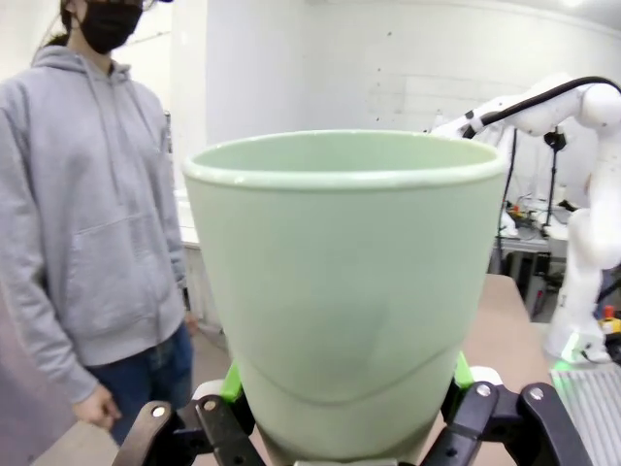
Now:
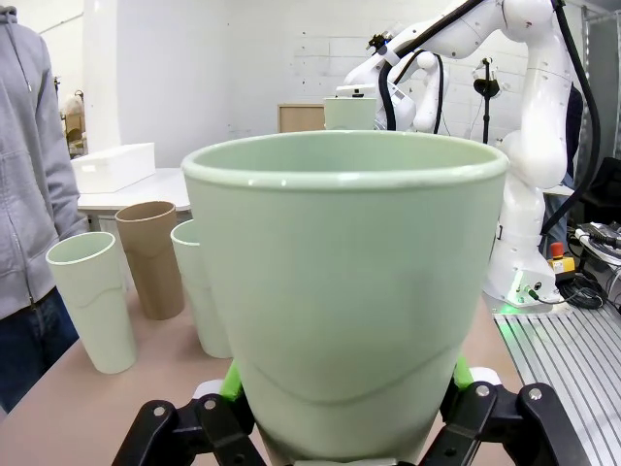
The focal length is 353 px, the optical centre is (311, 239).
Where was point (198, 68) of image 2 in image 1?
[278, 101]
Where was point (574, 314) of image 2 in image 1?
[617, 371]
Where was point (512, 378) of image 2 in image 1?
hidden
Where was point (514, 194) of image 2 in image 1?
[578, 270]
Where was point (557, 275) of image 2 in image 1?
[606, 335]
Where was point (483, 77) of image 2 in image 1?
[552, 129]
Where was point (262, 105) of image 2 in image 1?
hidden
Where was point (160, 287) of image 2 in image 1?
hidden
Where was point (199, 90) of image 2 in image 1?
[278, 123]
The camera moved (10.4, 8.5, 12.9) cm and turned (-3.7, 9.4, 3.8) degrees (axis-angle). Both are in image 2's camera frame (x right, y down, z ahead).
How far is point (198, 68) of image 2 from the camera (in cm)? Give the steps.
In image 1: (278, 101)
Lens distortion: too large to triangulate
Depth ≈ 258.5 cm
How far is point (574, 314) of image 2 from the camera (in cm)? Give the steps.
In image 1: (617, 371)
Lens distortion: too large to triangulate
Depth ≈ 69.5 cm
